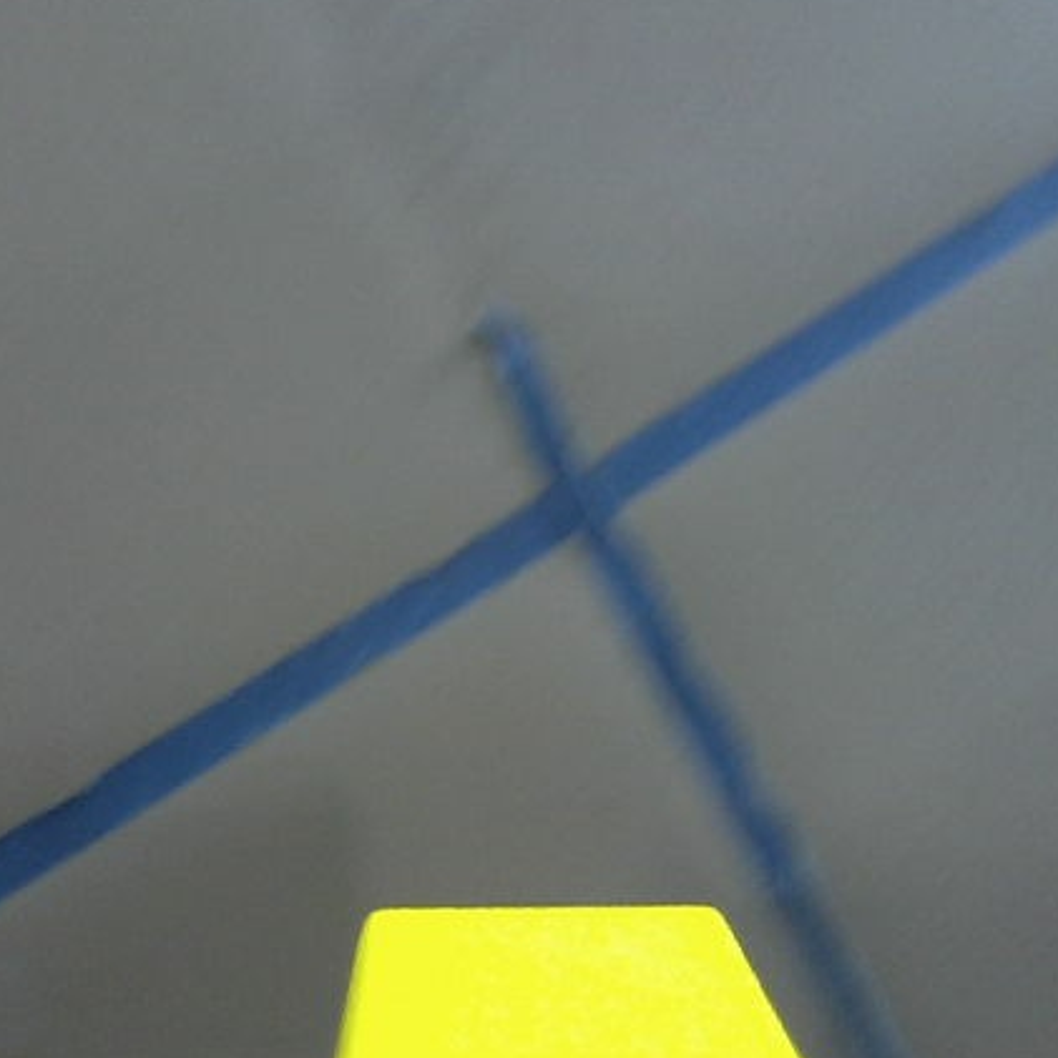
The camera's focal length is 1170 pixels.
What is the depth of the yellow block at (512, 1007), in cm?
13.9
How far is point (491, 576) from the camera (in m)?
0.214
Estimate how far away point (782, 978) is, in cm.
21.8
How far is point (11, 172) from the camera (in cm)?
20.5
